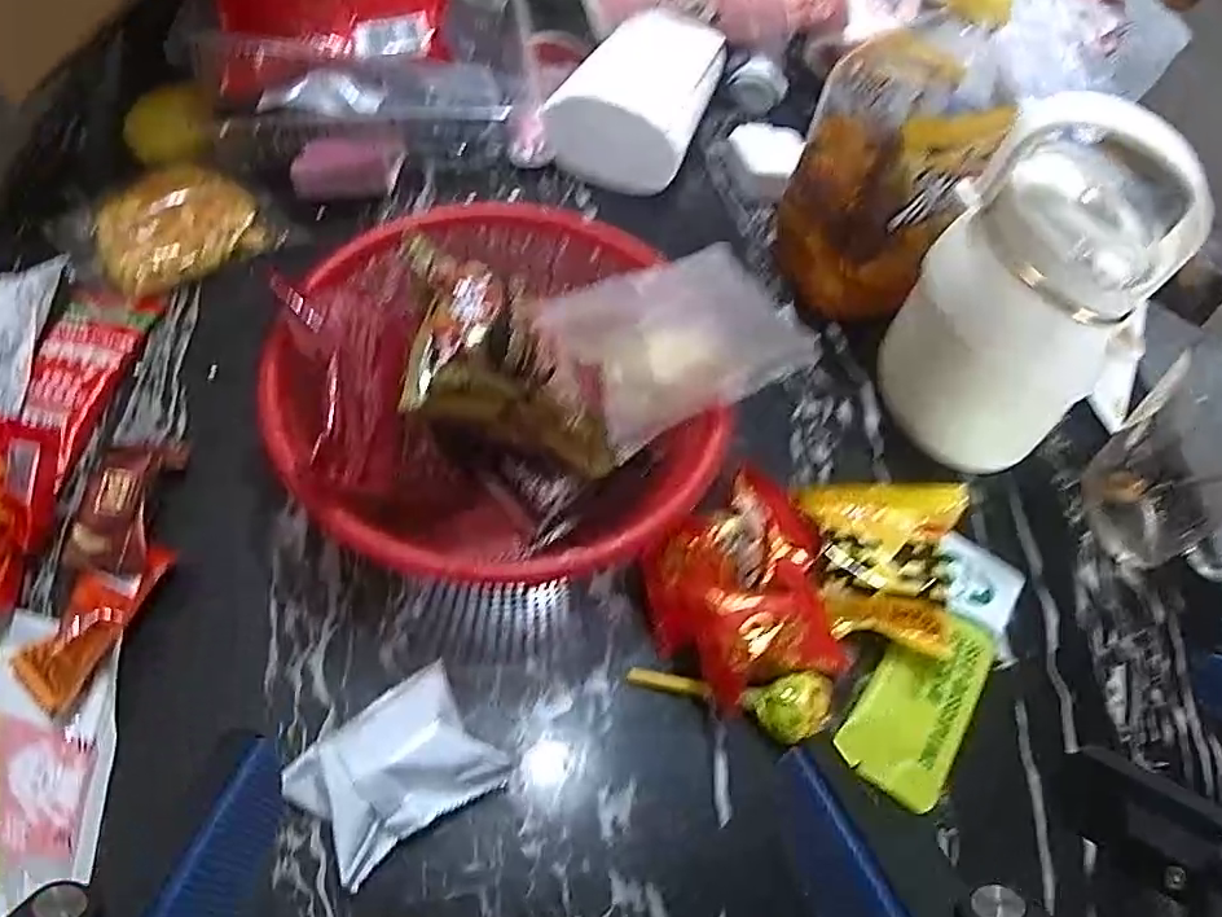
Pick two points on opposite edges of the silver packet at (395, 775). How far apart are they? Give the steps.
Actual size: about 4.4 cm
Edges: (354, 717), (430, 826)
Size in pixels = sqrt((430 - 354)^2 + (826 - 717)^2) = 133 px
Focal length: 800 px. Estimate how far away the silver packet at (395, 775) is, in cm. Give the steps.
Distance = focal length * actual size / size in pixels = 800 * 4.4 / 133 = 26.5 cm
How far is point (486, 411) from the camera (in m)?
0.277
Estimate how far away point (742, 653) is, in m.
0.271
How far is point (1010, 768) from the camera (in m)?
0.288
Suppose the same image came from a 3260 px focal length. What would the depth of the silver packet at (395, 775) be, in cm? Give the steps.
Distance = focal length * actual size / size in pixels = 3260 * 4.4 / 133 = 107.8 cm
